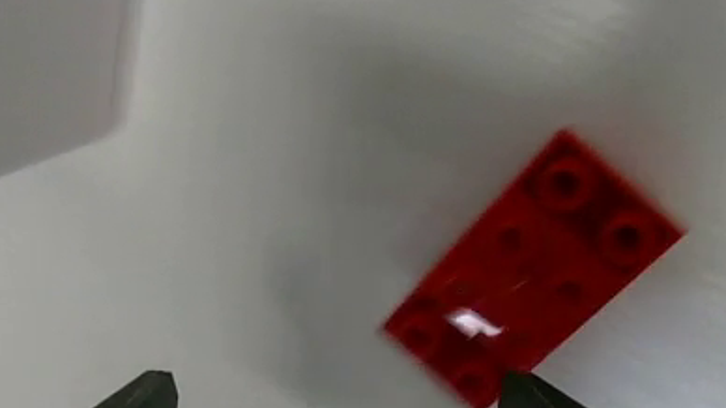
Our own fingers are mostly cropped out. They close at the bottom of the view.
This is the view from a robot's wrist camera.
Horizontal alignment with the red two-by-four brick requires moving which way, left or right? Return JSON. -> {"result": "right"}
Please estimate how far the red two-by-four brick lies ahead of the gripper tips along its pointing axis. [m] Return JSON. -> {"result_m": 0.024}
